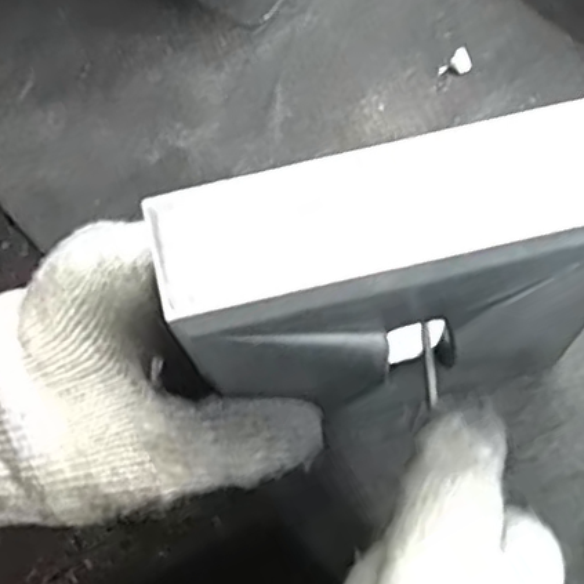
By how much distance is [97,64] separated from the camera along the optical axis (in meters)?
0.397

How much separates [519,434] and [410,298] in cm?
12.1

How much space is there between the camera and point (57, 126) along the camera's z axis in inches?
15.14

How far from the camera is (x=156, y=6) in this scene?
40.2cm

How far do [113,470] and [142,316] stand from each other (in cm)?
4.7

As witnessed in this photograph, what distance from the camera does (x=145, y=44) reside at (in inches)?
15.60

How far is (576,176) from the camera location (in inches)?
8.12

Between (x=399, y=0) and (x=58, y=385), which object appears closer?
(x=58, y=385)

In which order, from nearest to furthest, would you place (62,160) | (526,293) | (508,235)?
(508,235) < (526,293) < (62,160)

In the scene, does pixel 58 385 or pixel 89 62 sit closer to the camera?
pixel 58 385

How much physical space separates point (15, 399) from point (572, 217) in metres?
0.168

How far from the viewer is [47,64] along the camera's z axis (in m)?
0.401

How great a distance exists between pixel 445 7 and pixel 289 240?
0.775 ft

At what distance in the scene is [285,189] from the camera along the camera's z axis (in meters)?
0.211

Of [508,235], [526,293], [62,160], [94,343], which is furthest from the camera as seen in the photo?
[62,160]

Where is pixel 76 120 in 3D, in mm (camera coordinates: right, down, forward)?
(-97, -77, 386)

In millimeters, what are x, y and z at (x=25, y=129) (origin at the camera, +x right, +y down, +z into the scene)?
(-120, -73, 386)

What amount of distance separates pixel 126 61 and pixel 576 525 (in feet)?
0.927

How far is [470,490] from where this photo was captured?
21.3 centimetres

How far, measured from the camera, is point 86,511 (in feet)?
0.854

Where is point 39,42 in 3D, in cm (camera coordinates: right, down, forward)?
(-11.9, -11.7, 40.6)

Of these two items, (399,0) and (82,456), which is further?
(399,0)

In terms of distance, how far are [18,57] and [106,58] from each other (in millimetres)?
42
